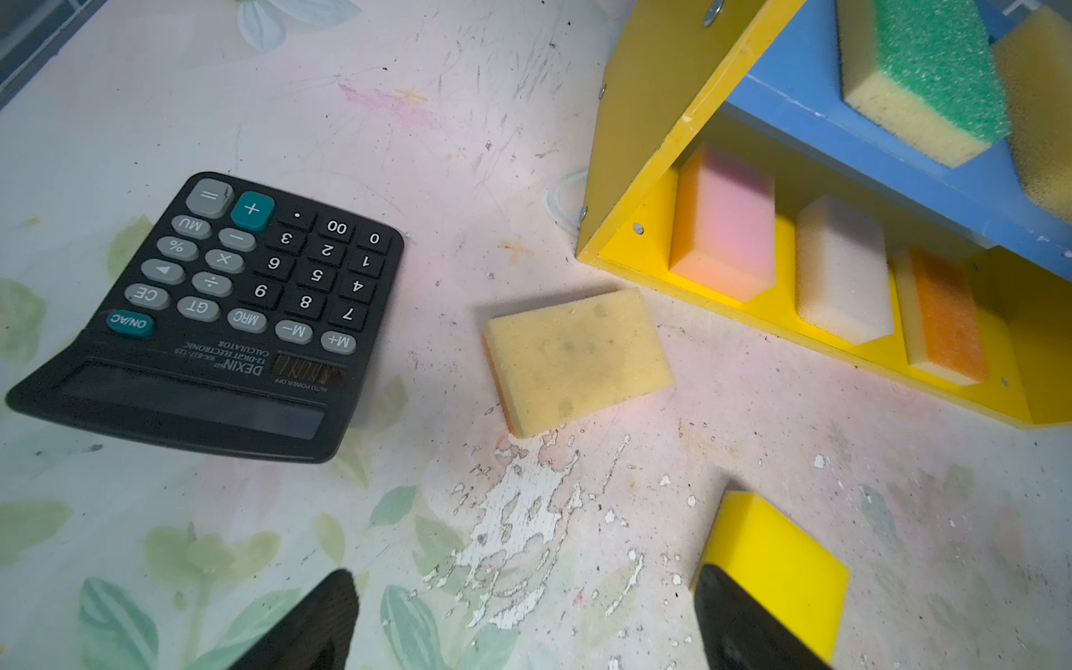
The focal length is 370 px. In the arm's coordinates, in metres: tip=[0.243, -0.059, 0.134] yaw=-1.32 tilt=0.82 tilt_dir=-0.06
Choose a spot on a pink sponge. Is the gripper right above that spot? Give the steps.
Pink sponge: pixel (724, 226)
Spot straight below the gripper: (446, 533)
Gap right in the picture ~ 0.187 m
Gap up in the picture ~ 0.194 m
Picture right, in the arm's axes = (cos(yaw), sin(yaw)) = (cos(-1.32), sin(-1.32)) = (0.248, -0.969)
Picture up, in the arm's axes = (-sin(yaw), cos(yaw)) = (0.969, 0.248)
Move = gap right * picture right + gap up * picture up = 0.187 * (0.248, -0.969) + 0.194 * (0.969, 0.248) = (0.234, -0.133) m
Target = tip + move = (0.243, -0.059) + (0.234, -0.133) = (0.477, -0.192) m
Distance to move = sqrt(0.234**2 + (-0.133)**2) = 0.269 m
Lined up (within 0.02 m)? 0.269 >= 0.02, so no
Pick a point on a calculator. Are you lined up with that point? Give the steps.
Calculator: pixel (232, 302)
Spot straight below the gripper: (446, 533)
Gap right in the picture ~ -0.116 m
Gap up in the picture ~ 0.107 m
Picture right, in the arm's axes = (cos(yaw), sin(yaw)) = (cos(-1.32), sin(-1.32)) = (0.248, -0.969)
Picture up, in the arm's axes = (-sin(yaw), cos(yaw)) = (0.969, 0.248)
Move = gap right * picture right + gap up * picture up = -0.116 * (0.248, -0.969) + 0.107 * (0.969, 0.248) = (0.075, 0.139) m
Target = tip + move = (0.243, -0.059) + (0.075, 0.139) = (0.318, 0.080) m
Distance to move = sqrt(0.075**2 + 0.139**2) = 0.158 m
Lined up (within 0.02 m)? 0.158 >= 0.02, so no
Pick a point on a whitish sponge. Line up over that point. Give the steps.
Whitish sponge: pixel (841, 267)
Spot straight below the gripper: (446, 533)
Gap right in the picture ~ 0.303 m
Gap up in the picture ~ 0.184 m
Picture right, in the arm's axes = (cos(yaw), sin(yaw)) = (cos(-1.32), sin(-1.32)) = (0.248, -0.969)
Picture up, in the arm's axes = (-sin(yaw), cos(yaw)) = (0.969, 0.248)
Move = gap right * picture right + gap up * picture up = 0.303 * (0.248, -0.969) + 0.184 * (0.969, 0.248) = (0.253, -0.248) m
Target = tip + move = (0.243, -0.059) + (0.253, -0.248) = (0.496, -0.307) m
Distance to move = sqrt(0.253**2 + (-0.248)**2) = 0.354 m
Already lined up (within 0.02 m)? 0.354 >= 0.02, so no
